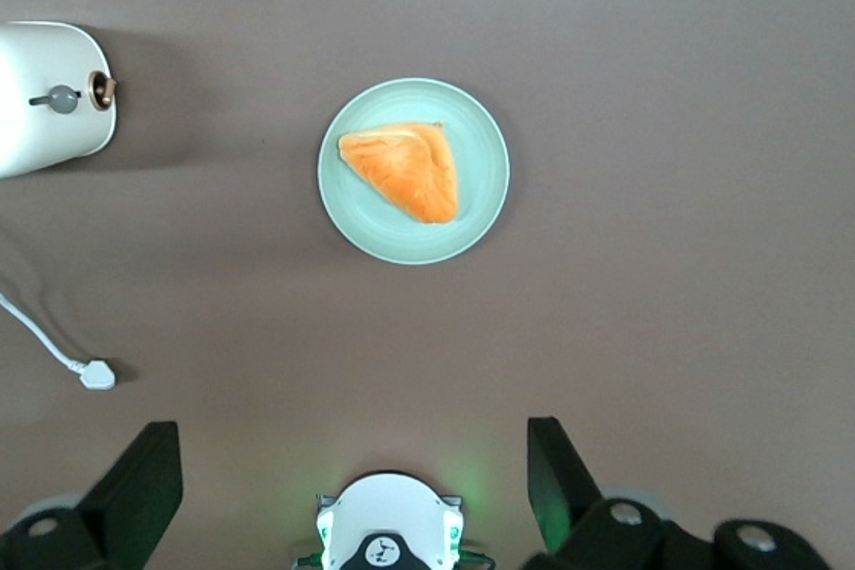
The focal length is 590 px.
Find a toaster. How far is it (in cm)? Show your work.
Pixel: (25, 119)
Opposite edges: (6, 23), (10, 176)
Apparent span = √((10 − 6)² + (176 − 23)²) = 153 px
True span ≈ 12.9 cm
Depth = focal length × true span ÷ apparent span = 590 × 12.9 ÷ 153 = 49.7 cm
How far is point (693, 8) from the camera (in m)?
0.582
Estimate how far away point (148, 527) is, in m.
0.122
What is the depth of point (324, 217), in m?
0.655
